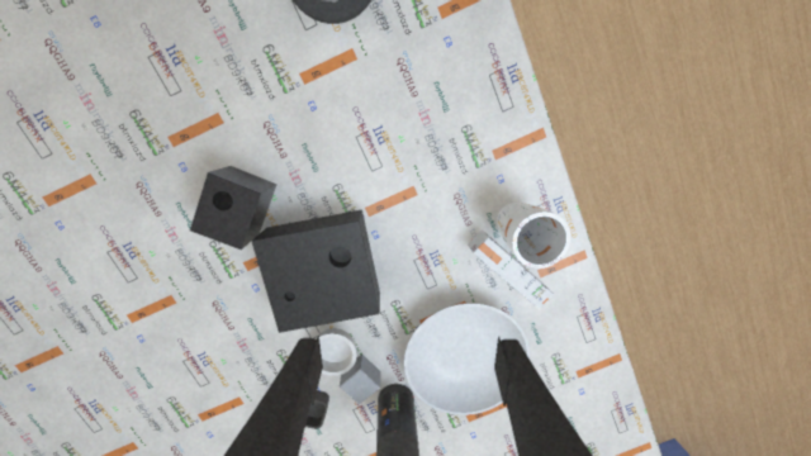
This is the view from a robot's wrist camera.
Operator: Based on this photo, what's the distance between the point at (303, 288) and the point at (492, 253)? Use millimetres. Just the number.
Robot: 199
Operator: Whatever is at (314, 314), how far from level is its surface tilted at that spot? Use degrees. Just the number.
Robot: 0
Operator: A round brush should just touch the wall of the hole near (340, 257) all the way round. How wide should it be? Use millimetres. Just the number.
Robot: 23
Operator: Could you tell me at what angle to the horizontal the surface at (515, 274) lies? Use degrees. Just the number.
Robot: 0
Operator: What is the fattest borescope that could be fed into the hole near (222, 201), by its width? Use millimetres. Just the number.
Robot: 19
